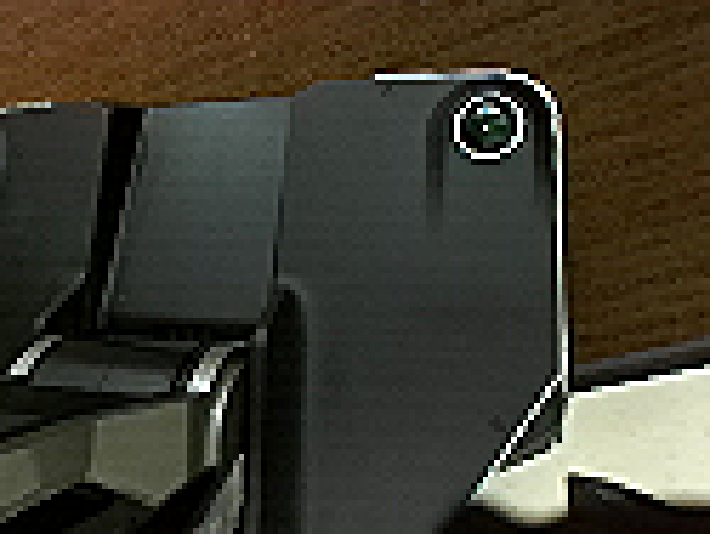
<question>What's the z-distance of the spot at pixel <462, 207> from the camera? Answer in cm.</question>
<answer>40.6 cm.</answer>
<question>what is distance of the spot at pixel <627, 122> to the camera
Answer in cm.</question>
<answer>62.5 cm.</answer>
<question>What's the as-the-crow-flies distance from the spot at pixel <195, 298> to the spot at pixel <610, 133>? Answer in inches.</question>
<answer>20.3 in.</answer>
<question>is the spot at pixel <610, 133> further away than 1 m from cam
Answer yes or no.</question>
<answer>No.</answer>
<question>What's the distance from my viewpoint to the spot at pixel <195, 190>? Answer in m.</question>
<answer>0.485 m.</answer>
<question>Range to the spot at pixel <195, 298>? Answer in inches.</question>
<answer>18.7 in.</answer>
